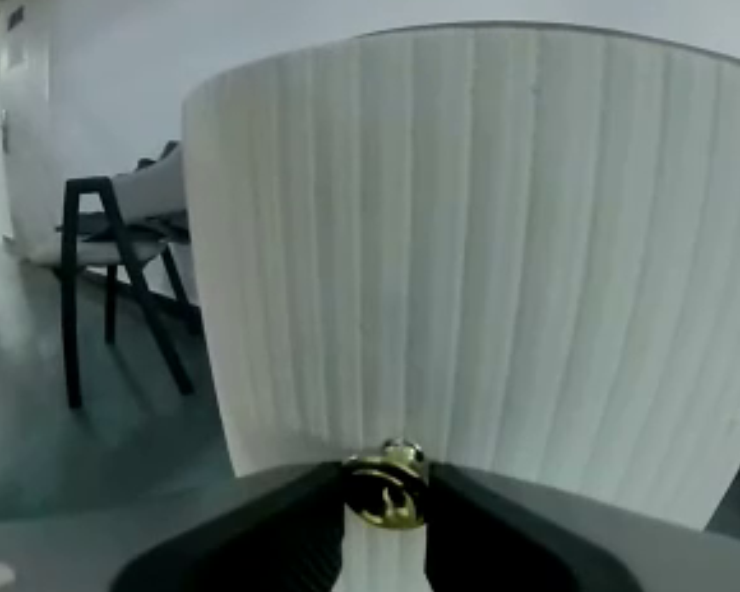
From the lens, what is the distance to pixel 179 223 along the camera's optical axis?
1061 mm

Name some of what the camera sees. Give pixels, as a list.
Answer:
- drawer (511, 297)

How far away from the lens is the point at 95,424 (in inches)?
36.87

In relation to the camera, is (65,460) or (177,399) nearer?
(65,460)

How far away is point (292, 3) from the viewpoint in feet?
2.93

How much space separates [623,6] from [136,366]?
1647 millimetres

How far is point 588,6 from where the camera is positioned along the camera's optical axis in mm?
584

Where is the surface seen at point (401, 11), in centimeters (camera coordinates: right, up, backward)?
(6.9, 66.6, -76.8)

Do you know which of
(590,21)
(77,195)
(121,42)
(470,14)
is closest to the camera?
(590,21)

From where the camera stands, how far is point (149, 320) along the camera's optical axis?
967 millimetres

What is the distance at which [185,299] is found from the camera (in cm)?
138.9

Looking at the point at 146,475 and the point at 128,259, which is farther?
the point at 128,259

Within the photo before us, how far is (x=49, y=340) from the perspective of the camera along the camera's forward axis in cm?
130.9

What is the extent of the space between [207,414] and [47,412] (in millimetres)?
533

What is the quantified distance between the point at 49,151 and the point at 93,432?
2.01 m

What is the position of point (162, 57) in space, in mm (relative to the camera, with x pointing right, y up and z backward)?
(-785, 878, -1194)

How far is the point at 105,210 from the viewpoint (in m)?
0.83

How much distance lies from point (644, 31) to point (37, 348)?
210.6 cm
